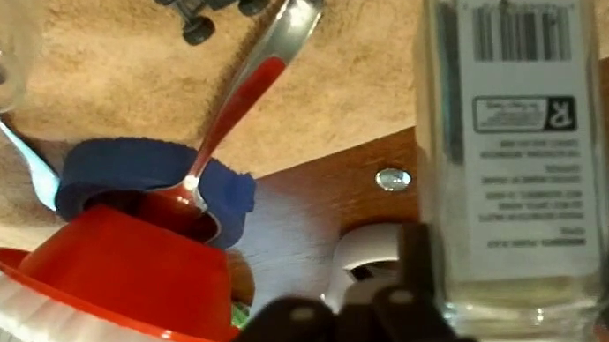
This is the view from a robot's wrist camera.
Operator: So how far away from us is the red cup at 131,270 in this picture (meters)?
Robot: 0.345 m
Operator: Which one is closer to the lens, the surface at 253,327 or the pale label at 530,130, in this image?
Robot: The surface at 253,327
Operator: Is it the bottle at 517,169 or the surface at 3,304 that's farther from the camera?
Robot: The surface at 3,304
